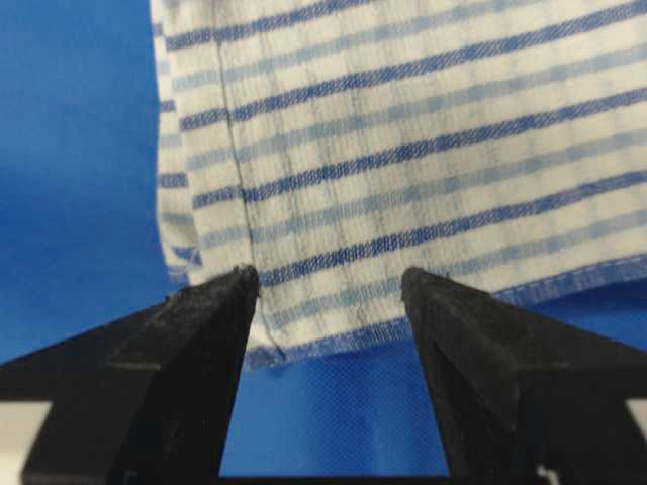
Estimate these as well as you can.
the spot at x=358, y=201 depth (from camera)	21.8cm
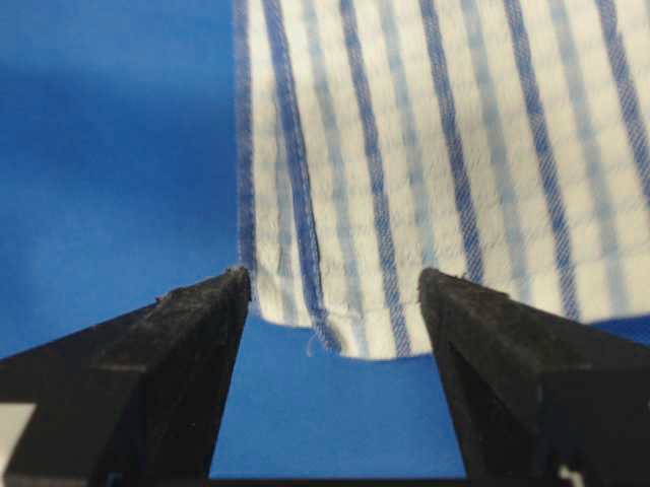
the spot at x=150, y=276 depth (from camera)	24.6cm
